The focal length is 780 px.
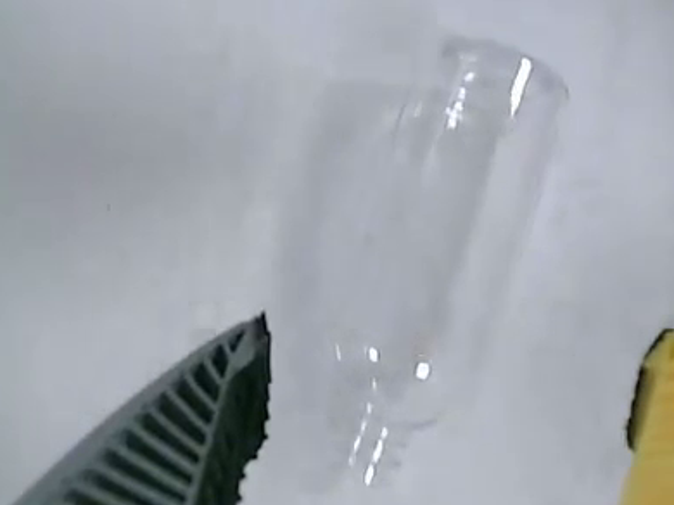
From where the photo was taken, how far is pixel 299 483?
22.2cm

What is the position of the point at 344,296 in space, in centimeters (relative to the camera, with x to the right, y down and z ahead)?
(0.2, 1.3, 22.9)

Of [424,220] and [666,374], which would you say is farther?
[424,220]

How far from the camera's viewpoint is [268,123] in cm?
23.6

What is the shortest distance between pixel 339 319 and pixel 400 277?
2.2 centimetres

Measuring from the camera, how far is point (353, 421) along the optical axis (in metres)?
0.224

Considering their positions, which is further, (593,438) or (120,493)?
(593,438)

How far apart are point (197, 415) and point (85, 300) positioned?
0.134 metres

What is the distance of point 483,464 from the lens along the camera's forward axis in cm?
22.2

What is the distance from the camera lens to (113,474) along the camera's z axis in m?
0.092

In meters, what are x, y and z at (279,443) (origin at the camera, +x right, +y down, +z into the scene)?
(-0.016, 0.054, 0.224)

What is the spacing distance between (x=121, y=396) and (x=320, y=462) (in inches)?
2.36

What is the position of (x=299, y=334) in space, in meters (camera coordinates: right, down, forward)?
(-0.011, 0.024, 0.228)

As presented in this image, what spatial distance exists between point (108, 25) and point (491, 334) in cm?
15.0

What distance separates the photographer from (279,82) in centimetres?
23.7

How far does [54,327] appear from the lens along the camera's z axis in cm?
22.8

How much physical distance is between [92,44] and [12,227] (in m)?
0.061

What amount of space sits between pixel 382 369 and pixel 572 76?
0.106 metres

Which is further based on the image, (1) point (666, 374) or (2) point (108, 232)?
(2) point (108, 232)

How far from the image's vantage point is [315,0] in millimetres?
240

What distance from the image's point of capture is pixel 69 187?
0.765 feet
